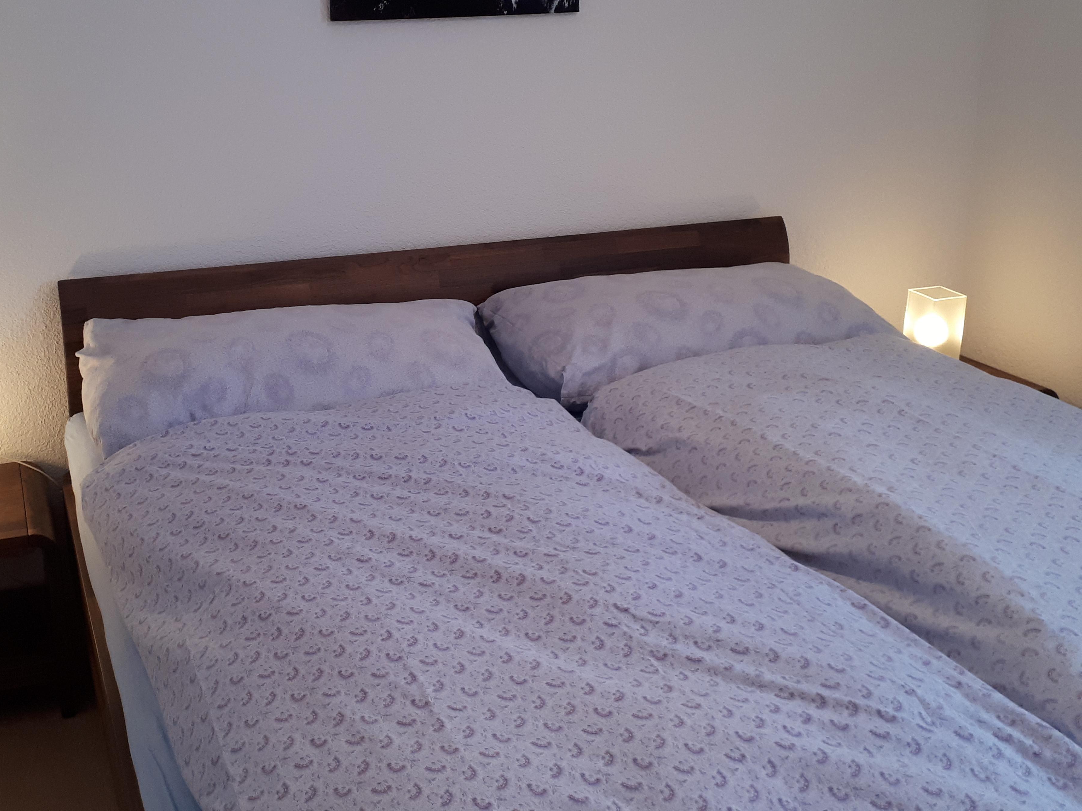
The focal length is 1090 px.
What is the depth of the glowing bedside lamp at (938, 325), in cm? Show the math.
Endpoints: (943, 286), (943, 354)
Real span ≈ 18.1 cm
Span in pixels = 354 - 286 = 68 px
Depth = focal length * real span / span in pixels = 1090 * 18.1 / 68 = 290.1 cm
